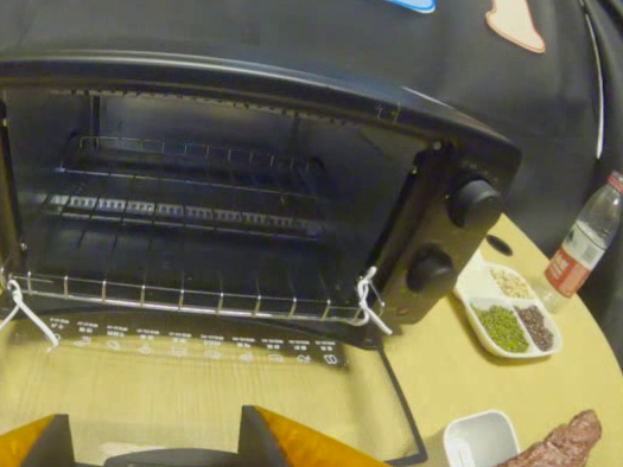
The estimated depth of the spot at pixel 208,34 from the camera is 0.448 meters.
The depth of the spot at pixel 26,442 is 0.081 meters.
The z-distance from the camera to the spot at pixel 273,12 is 0.459 meters.
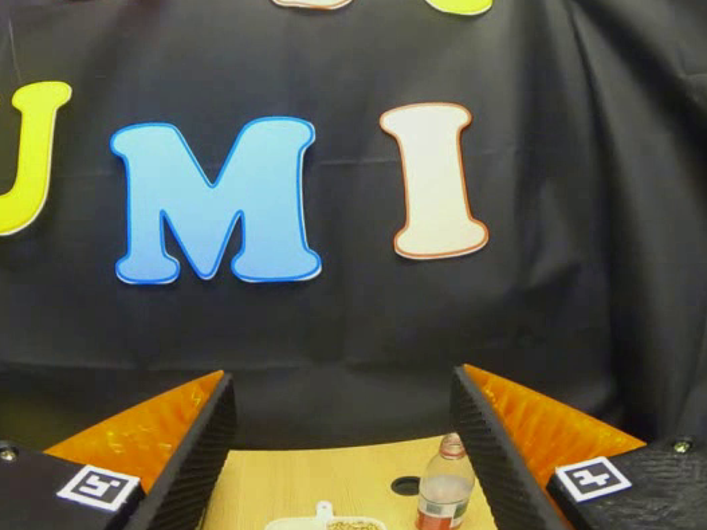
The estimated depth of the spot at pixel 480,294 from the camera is 0.735 meters.
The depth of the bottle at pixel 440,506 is 0.409 meters.
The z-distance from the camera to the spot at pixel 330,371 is 0.709 meters.
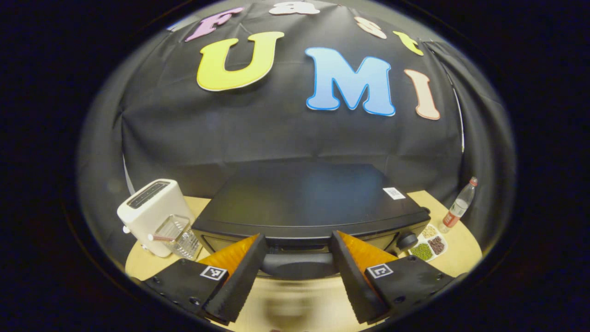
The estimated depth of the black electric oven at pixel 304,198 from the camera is 0.215 meters.
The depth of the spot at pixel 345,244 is 0.109 meters.
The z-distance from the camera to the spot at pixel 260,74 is 0.363 meters.
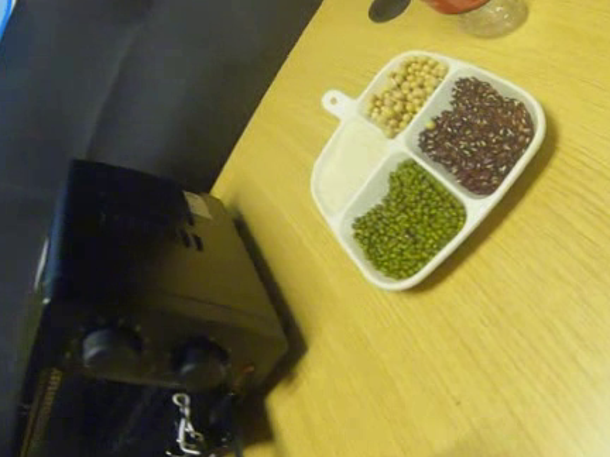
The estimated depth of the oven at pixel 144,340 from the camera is 0.257 meters.
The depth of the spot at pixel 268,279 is 0.391 meters.
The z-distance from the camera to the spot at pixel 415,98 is 0.279 meters.
